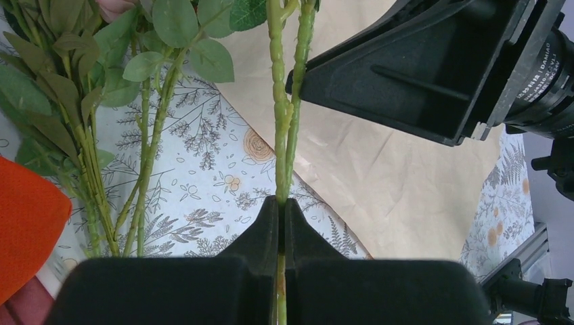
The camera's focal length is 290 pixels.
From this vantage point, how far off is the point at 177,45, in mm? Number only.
214
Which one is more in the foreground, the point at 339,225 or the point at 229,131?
point at 229,131
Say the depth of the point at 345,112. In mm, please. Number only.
142
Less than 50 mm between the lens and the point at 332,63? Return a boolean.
False
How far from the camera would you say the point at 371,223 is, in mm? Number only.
395
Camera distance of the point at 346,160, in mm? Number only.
371
